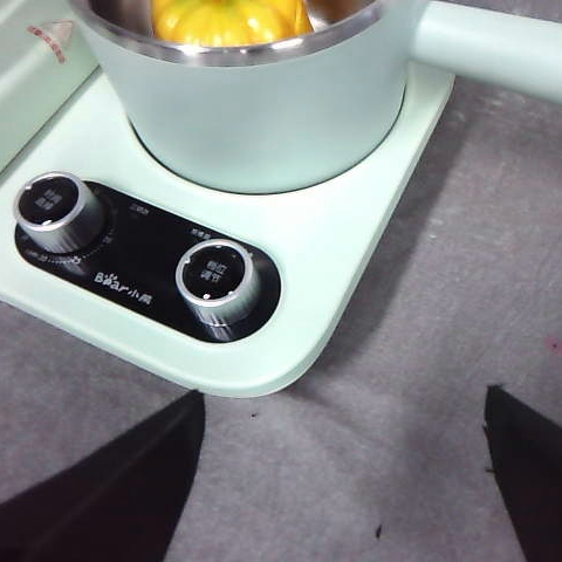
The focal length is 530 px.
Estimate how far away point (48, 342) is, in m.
0.289
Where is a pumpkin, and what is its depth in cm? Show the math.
Position in the image: (232, 20)
Endpoints: (153, 24), (310, 24)
Size in the image = 310 - 153 = 157 px
True size ≈ 7.6 cm
Distance from the camera = focal length × true size / size in the image = 530 × 7.6 / 157 = 25.7 cm
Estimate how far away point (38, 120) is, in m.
0.276
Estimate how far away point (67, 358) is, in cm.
28.4
